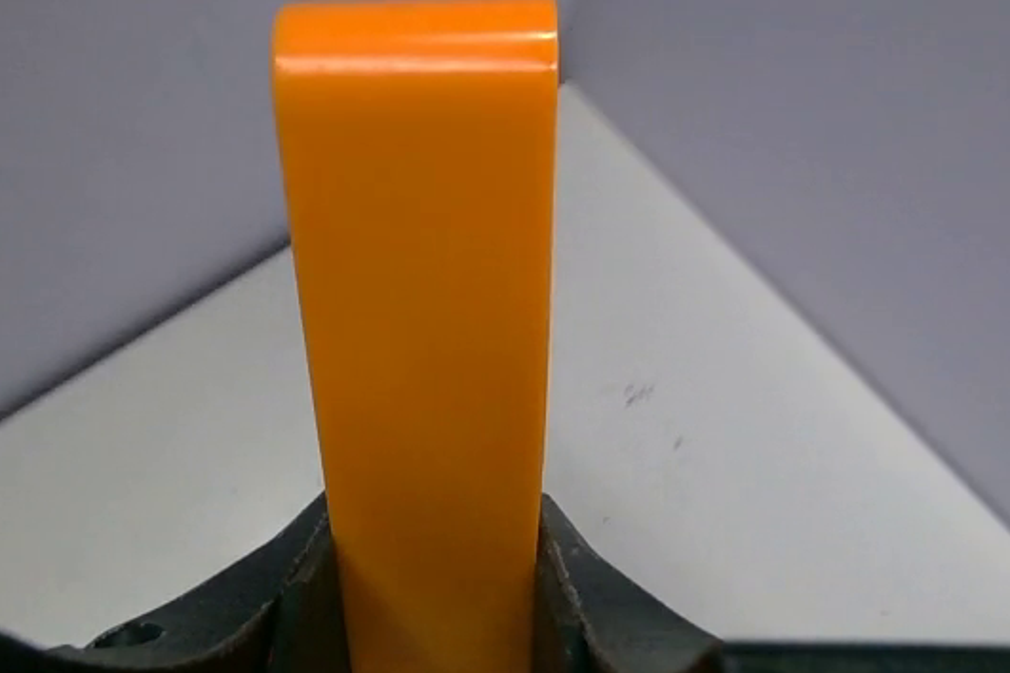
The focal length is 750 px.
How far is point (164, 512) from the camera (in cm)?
45.8
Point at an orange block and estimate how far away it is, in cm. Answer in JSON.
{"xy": [415, 107], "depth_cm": 7.6}
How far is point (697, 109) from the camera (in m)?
0.58
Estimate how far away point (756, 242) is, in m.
0.62
